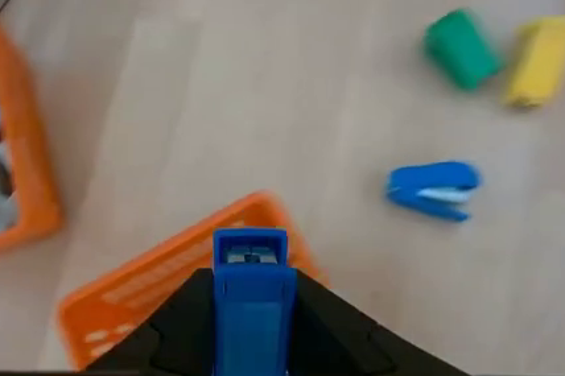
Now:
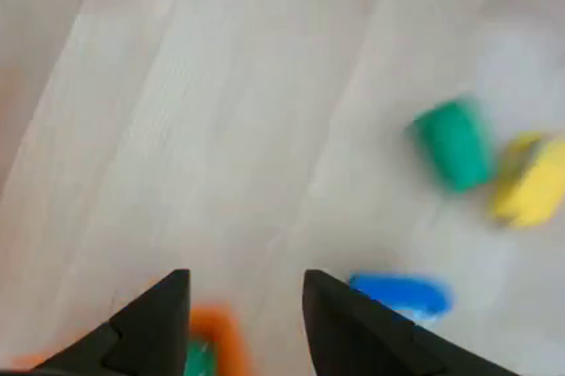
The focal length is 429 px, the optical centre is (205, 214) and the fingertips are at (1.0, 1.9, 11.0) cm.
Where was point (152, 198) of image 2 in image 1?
[212, 147]
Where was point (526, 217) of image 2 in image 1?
[535, 93]
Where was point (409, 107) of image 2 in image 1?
[416, 29]
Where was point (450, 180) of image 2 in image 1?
[462, 77]
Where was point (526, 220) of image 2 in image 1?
[534, 101]
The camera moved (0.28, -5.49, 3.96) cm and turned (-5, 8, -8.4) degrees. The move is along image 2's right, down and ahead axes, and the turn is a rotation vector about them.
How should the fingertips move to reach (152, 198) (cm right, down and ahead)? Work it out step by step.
Same point in image 1: (212, 147)
Lens distortion: small
Without the rotation = (212, 147) rotated by (5, -8, 8.4) degrees = (164, 105)
Disparity in y = 105 − 198 = -93 px
Pixels from centre = 105 − 214 = -109 px
Depth = (focal length × move down − pixels from centre × move ahead) ÷ disparity = (429 × (-5.49) − (-109) × 3.96) ÷ (-93) = (-2355.21 − (-431.64)) ÷ (-93) = -1923.57 ÷ (-93) = 20.7 cm
Right of the camera = (x − centre x) × depth ÷ focal length = (152 − 205) × 20.7 ÷ 429 = -2.6 cm
Down from the camera = (y − centre y) × depth ÷ focal length = (198 − 214) × 20.7 ÷ 429 = -0.8 cm
From the fingertips = (right, down, depth) − fingertips = (-2.6, -0.8, 20.7) − (1.0, 1.9, 11.0) = (-3.6, -2.7, 9.7) cm
If I closed now, would that point be between the fingertips? no
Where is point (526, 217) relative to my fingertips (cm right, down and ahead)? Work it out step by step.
Same point in image 1: (535, 93)
Lens distortion: small
Without the rotation = (535, 93) rotated by (5, -8, 8.4) degrees = (470, 107)
Disparity in y = 107 − 217 = -110 px
Pixels from centre = 107 − 214 = -107 px
Depth = (focal length × move down − pixels from centre × move ahead) ÷ disparity = (429 × (-5.49) − (-107) × 3.96) ÷ (-110) = (-2355.21 − (-423.72)) ÷ (-110) = -1931.49 ÷ (-110) = 17.6 cm
Right of the camera = (x − centre x) × depth ÷ focal length = (526 − 205) × 17.6 ÷ 429 = 13.2 cm
Down from the camera = (y − centre y) × depth ÷ focal length = (217 − 214) × 17.6 ÷ 429 = 0.1 cm
From the fingertips = (right, down, depth) − fingertips = (13.2, 0.1, 17.6) − (1.0, 1.9, 11.0) = (12.2, -1.8, 6.6) cm
If I closed now, would that point be between the fingertips? no
